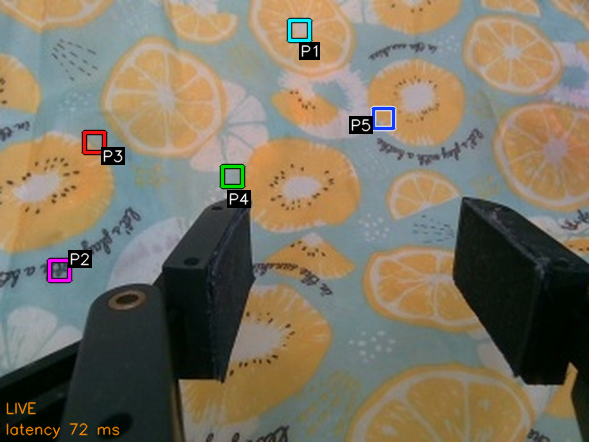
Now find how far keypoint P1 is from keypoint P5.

Around 6.0 cm, point to point.

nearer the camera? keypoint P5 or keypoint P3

Keypoint P3 is the nearer one.

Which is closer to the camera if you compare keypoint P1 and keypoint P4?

Keypoint P4, I think.

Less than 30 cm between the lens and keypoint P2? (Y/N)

Y

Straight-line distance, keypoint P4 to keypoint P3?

5.2 cm or so.

